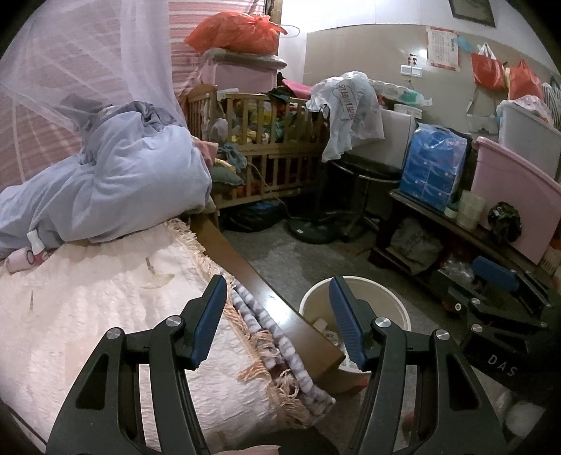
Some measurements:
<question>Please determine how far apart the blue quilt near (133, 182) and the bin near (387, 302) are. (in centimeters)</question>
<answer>~66.5cm</answer>
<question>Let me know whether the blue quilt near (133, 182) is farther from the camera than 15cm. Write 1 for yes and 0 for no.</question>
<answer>1</answer>
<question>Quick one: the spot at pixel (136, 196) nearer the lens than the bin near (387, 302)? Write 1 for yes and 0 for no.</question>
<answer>1</answer>
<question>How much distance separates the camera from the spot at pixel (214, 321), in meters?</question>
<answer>~0.098m</answer>
